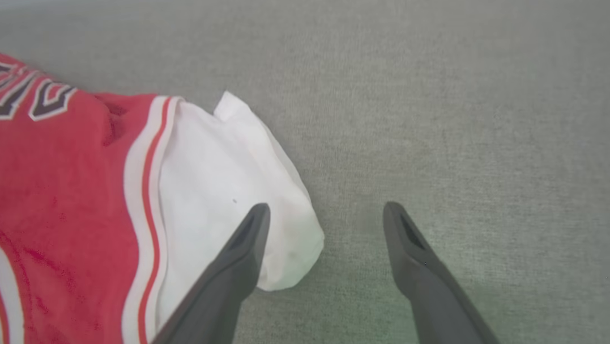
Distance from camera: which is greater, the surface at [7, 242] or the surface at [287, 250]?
surface at [7, 242]

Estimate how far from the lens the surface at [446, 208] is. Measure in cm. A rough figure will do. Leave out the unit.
16

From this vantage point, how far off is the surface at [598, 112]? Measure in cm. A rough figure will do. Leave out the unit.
17

